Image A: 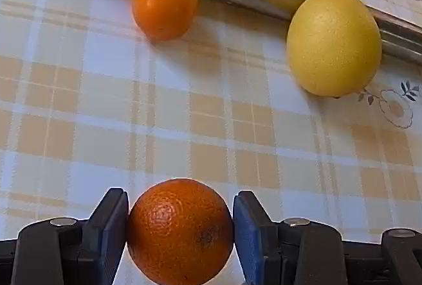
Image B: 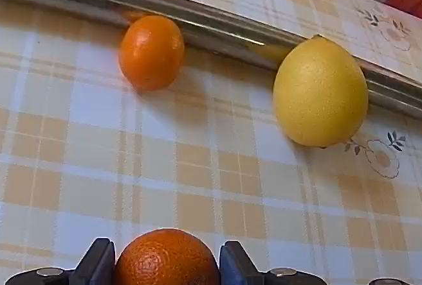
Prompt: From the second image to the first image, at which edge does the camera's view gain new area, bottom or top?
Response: bottom

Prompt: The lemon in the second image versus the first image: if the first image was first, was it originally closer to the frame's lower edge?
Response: no

